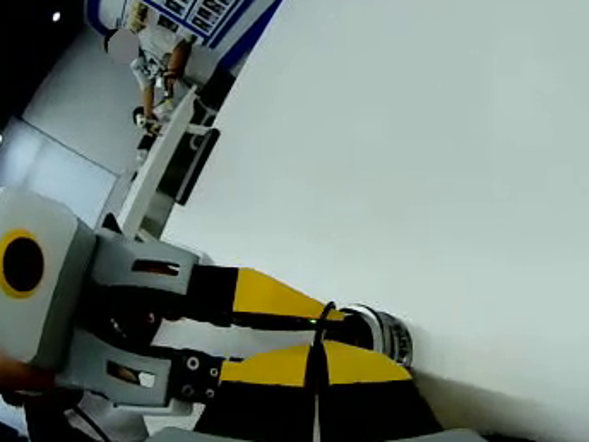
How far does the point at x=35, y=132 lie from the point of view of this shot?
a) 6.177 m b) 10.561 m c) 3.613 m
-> c
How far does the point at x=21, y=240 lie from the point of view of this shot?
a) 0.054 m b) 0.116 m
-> b
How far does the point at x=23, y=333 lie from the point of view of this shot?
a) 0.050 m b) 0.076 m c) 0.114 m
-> c
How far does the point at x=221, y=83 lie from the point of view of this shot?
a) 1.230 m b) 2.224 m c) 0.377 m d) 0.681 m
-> b
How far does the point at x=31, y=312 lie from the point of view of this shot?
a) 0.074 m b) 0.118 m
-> b
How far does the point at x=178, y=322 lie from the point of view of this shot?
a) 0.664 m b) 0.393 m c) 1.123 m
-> b
